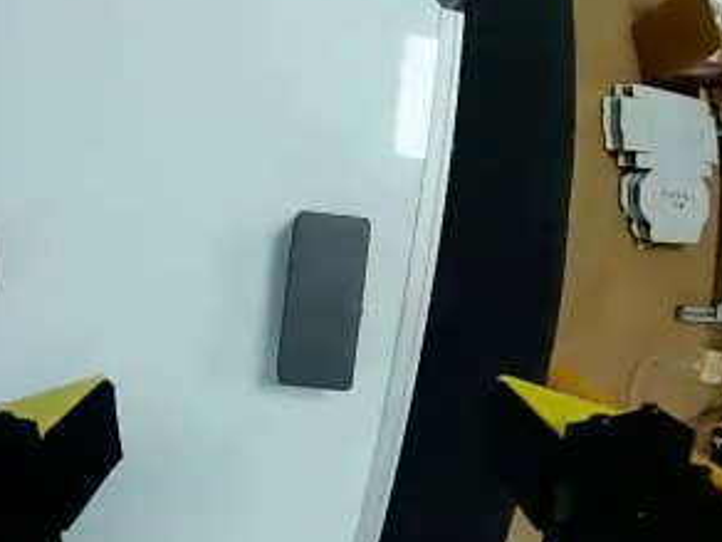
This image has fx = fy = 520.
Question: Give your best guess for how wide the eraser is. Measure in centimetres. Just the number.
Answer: 5.0

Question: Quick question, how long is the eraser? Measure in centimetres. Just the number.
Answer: 10.7

